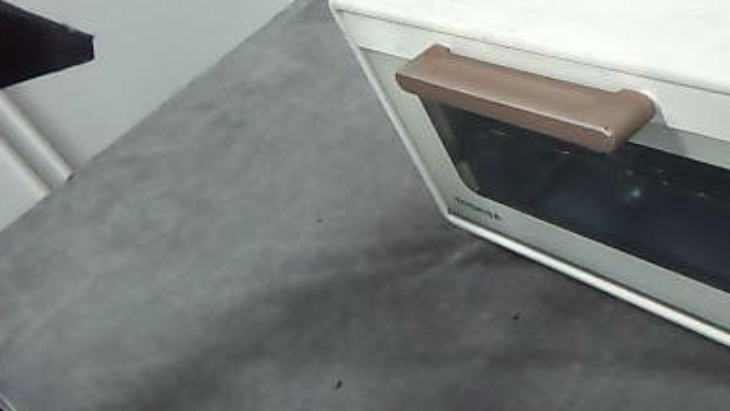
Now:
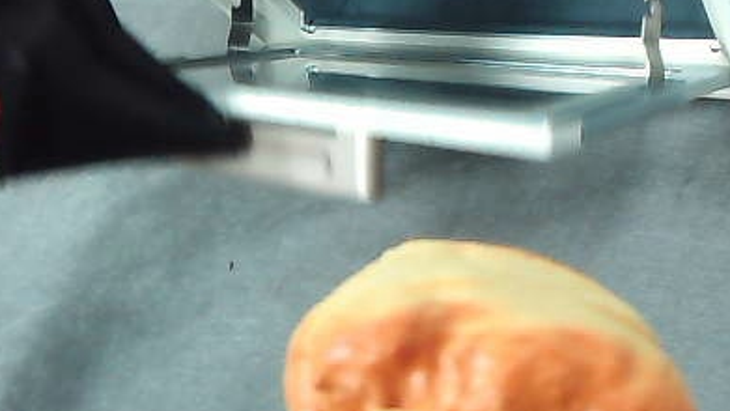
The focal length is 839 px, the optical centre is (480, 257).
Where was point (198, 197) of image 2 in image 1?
[330, 310]
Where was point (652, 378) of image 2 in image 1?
moved
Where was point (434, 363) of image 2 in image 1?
moved
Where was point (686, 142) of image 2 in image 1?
out of view
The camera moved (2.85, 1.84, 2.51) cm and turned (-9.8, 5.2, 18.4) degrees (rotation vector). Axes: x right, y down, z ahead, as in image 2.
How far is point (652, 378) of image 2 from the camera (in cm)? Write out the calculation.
Same point in image 1: it moved, so can't triangulate
Estimated depth ≈ 8.4 cm
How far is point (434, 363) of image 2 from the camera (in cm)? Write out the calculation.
Same point in image 1: it moved, so can't triangulate
Estimated depth ≈ 8.3 cm
